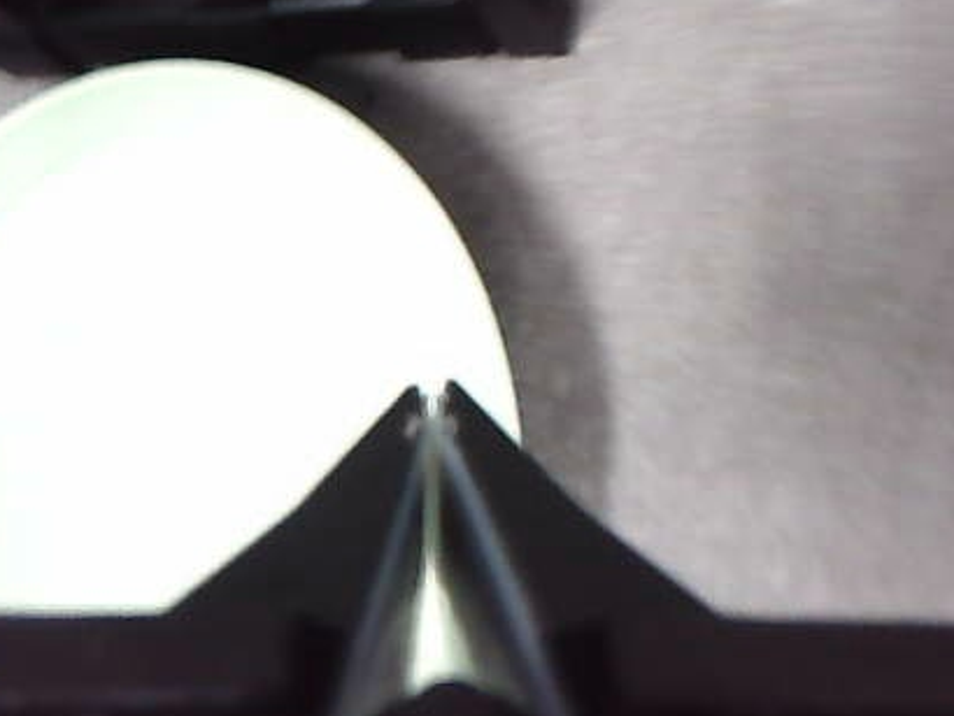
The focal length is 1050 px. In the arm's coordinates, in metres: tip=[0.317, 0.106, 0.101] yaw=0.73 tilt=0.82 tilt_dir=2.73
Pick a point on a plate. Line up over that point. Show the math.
Plate: pixel (129, 326)
Spot straight below the gripper: (610, 482)
Offset right in the image ≈ -0.120 m
Offset up in the image ≈ 0.042 m
Image right, in the arm's axes = (cos(yaw), sin(yaw)) = (cos(0.73), sin(0.73)) = (0.745, 0.667)
Image up, in the arm's axes = (-sin(yaw), cos(yaw)) = (-0.667, 0.745)
Move = offset right × image right + offset up × image up = -0.120 × (0.745, 0.667) + 0.042 × (-0.667, 0.745) = (-0.117, -0.049) m
New position = tip + move = (0.317, 0.106) + (-0.117, -0.049) = (0.200, 0.057) m
Length of the move = √((-0.117)² + (-0.049)²) = 0.127 m
Lined up before moving (within 0.02 m)? 0.127 ≥ 0.02, so no
